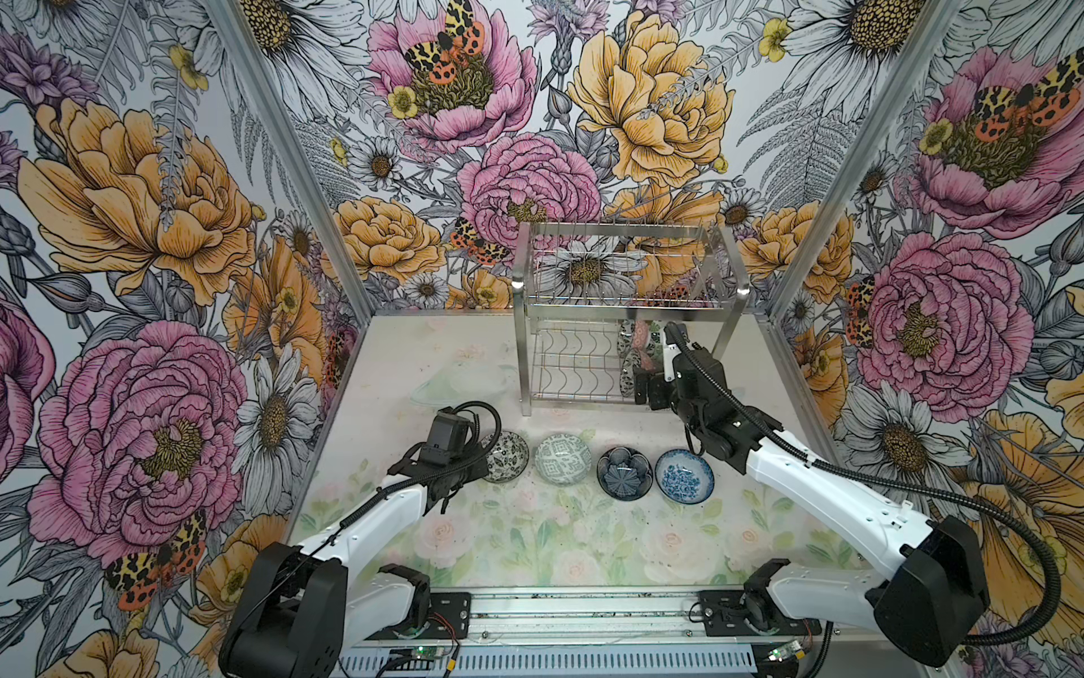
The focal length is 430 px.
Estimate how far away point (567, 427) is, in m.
0.997
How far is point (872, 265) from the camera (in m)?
0.910
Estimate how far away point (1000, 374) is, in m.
0.656
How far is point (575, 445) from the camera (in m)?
0.923
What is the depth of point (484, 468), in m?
0.797
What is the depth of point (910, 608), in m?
0.417
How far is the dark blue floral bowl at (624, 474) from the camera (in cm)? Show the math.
Edges: (624, 446), (624, 501)
Actual span ≈ 11.1 cm
Apparent span = 501 - 446 = 55 px
Depth = focal length * actual span / apparent span = 430 * 11.1 / 55 = 86.8 cm
